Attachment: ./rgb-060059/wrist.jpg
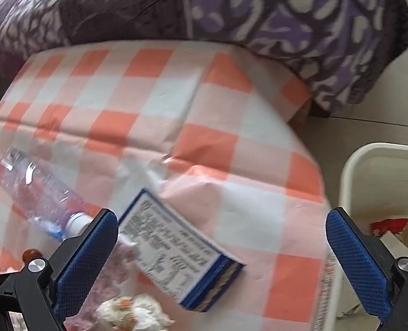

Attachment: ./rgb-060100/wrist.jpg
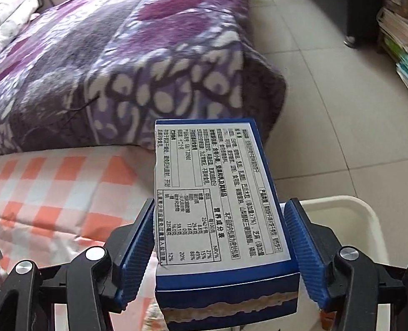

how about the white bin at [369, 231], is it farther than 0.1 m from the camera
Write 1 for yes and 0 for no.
1
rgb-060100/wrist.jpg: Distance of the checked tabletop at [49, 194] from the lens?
0.388 m
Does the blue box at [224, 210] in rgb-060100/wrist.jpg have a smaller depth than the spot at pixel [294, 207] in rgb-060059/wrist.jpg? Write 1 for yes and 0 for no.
1
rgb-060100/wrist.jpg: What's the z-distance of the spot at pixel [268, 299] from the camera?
0.092 m
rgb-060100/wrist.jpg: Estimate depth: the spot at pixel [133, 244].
0.087 m
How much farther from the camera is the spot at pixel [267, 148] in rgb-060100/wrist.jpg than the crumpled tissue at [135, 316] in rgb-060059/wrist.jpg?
0.504 m
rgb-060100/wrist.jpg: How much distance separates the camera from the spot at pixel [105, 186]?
0.379 m
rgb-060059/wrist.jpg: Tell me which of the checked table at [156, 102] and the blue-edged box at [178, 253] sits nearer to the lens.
the blue-edged box
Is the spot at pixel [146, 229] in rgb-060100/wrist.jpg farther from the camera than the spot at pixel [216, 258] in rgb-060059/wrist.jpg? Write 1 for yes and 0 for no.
0
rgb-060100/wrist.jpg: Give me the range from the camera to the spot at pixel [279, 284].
0.090 m
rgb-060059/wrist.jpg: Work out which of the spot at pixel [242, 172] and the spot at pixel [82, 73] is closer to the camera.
the spot at pixel [242, 172]
